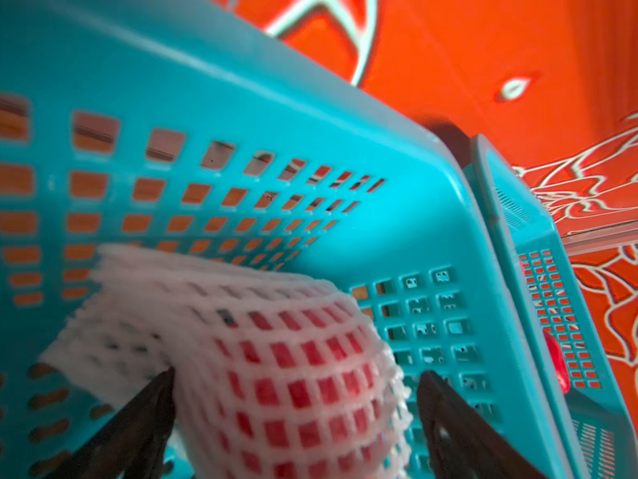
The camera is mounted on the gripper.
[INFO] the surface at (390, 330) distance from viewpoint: 15.5 centimeters
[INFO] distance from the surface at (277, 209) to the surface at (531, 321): 14.0 centimeters
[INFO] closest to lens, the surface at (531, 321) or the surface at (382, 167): the surface at (382, 167)
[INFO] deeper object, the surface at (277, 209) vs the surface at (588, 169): the surface at (588, 169)
